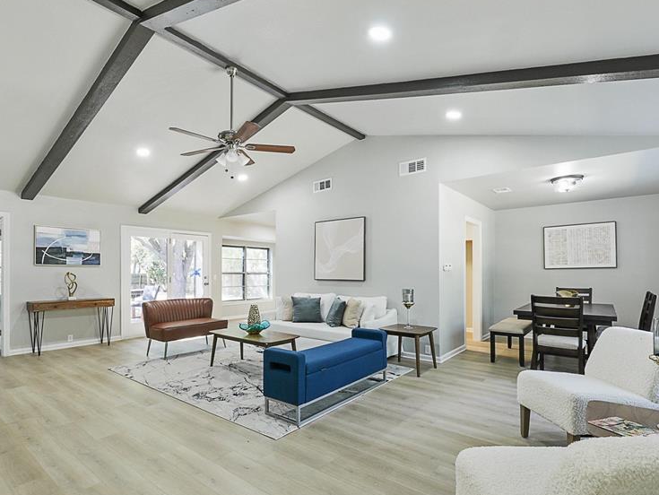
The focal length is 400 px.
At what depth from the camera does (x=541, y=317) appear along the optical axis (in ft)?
15.5

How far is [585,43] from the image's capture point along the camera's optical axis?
9.53ft

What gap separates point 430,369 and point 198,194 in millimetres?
5109

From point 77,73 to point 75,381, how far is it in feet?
10.8

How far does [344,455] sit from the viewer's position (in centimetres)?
269

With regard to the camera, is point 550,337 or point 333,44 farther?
point 550,337

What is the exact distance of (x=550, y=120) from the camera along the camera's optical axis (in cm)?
428

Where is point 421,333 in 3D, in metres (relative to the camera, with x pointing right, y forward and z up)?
(1.12, 4.91, -1.06)

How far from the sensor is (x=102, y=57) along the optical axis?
383cm

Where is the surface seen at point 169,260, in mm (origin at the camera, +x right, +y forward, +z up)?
(-3198, 7864, -273)

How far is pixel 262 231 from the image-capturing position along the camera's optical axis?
33.1ft

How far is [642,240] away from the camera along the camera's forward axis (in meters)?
6.11

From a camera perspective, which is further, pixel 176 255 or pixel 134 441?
pixel 176 255

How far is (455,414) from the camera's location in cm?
346

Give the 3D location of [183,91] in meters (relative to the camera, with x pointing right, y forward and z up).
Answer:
(-1.66, 4.54, 1.75)

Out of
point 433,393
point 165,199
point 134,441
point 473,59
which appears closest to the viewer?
point 134,441

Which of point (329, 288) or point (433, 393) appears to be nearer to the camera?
point (433, 393)

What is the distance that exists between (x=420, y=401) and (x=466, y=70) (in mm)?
3049

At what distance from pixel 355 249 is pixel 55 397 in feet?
14.1

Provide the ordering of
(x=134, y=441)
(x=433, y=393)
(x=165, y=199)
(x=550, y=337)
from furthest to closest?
(x=165, y=199) → (x=550, y=337) → (x=433, y=393) → (x=134, y=441)

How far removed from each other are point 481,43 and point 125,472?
3897 millimetres

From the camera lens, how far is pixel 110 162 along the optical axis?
5.70 m

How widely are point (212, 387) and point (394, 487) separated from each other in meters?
2.46
